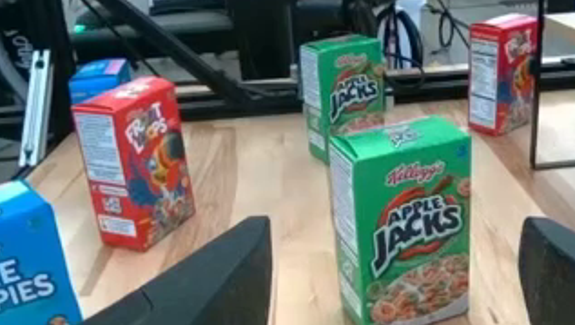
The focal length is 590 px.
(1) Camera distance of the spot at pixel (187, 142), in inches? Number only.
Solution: 26.9
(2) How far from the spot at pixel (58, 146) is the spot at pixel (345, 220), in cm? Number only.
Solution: 49.8
